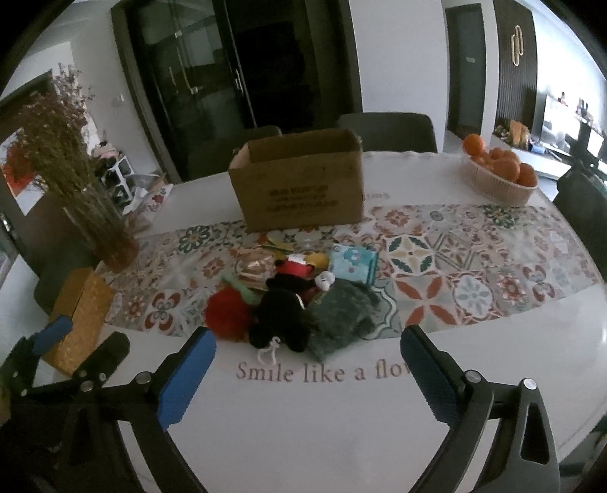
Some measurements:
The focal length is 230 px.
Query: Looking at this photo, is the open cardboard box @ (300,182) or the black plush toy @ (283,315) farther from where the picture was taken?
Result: Probably the open cardboard box.
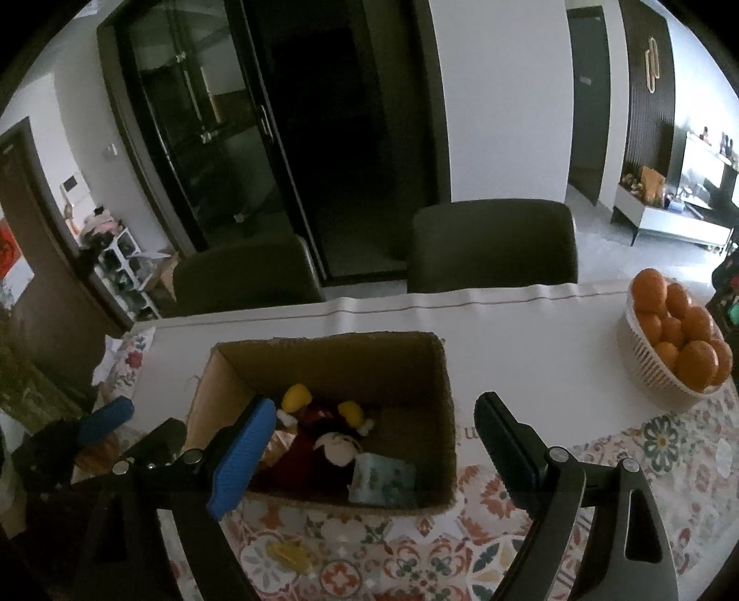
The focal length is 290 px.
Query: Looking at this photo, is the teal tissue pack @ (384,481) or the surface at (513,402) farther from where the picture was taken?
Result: Probably the surface at (513,402).
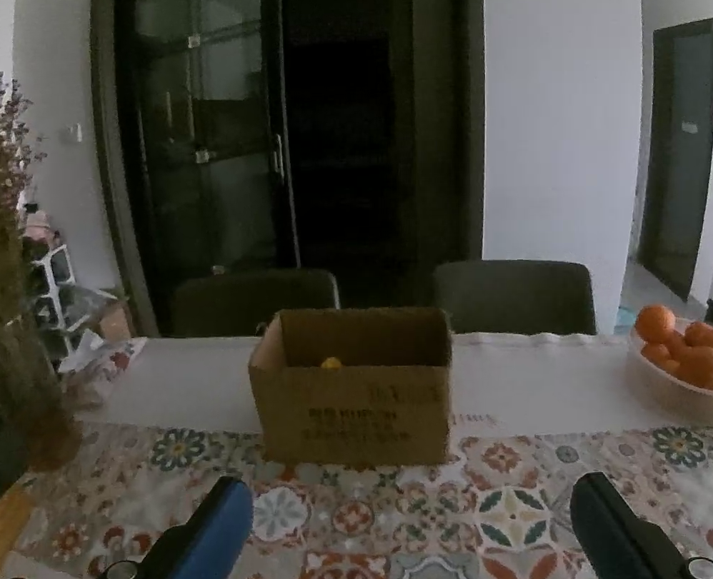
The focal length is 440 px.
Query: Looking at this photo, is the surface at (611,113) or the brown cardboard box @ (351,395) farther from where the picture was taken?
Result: Probably the surface at (611,113).
